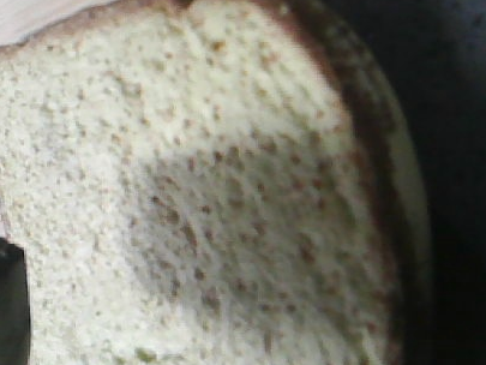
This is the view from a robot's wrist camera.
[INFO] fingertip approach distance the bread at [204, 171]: 10 mm
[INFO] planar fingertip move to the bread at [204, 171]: left 3 mm; up 18 mm
